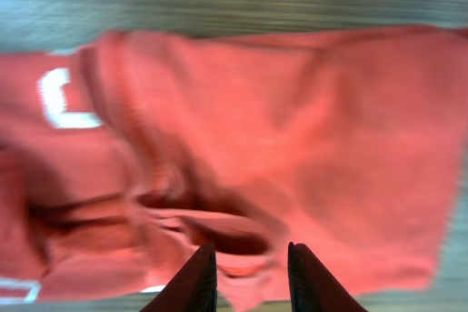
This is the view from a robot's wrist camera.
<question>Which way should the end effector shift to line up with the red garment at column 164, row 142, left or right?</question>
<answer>left</answer>
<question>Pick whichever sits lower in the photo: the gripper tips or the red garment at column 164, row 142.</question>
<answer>the gripper tips</answer>
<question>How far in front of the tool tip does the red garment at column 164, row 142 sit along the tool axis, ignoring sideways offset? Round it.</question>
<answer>approximately 7 centimeters</answer>
